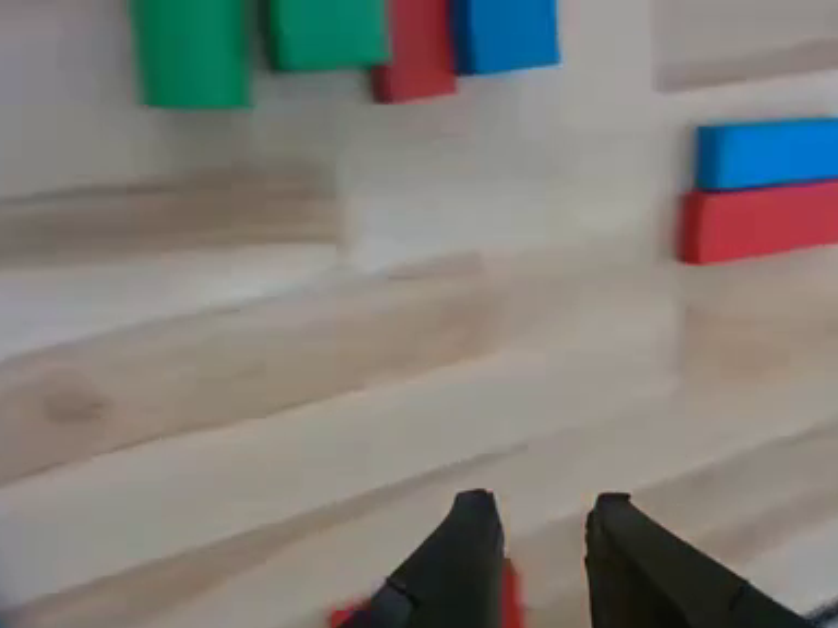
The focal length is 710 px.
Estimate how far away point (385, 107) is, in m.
0.232
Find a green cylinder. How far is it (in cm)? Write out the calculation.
Location: (193, 35)
Endpoints: (138, 54), (247, 54)
Apparent span = 247 − 138 = 109 px
True span ≈ 2.8 cm
Depth = focal length × true span / apparent span = 710 × 2.8 / 109 = 18.2 cm
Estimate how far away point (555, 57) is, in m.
0.219
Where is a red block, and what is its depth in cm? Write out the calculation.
Location: (740, 225)
Endpoints: (767, 187), (772, 252)
Apparent span = √((772 − 767)² + (252 − 187)²) = 65 px
True span ≈ 2.8 cm
Depth = focal length × true span / apparent span = 710 × 2.8 / 65 = 30.6 cm
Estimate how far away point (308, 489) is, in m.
0.271
